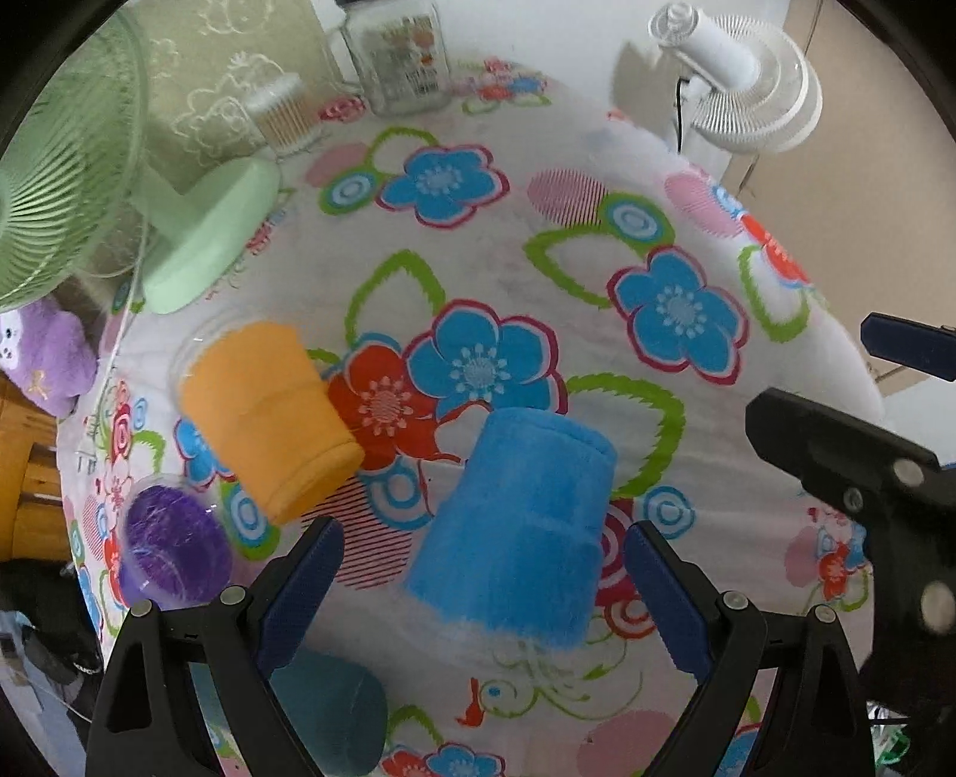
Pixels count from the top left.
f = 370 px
### If the image is cropped to the columns between its right edge and the blue cup at [509, 557]'s center, is the orange cup at [254, 395]'s center inside the crop?
no

### If the items were numbered upward starting from the bottom of the picture, which of the purple cup at [190, 575] or the orange cup at [254, 395] gets the smaller number?
the purple cup

### Compared with the purple cup at [190, 575], which side edge of the frame is the blue cup at [509, 557] closer to, right or left?
right

### Is it false that the orange cup at [254, 395] sits left of the photo's centre?
no

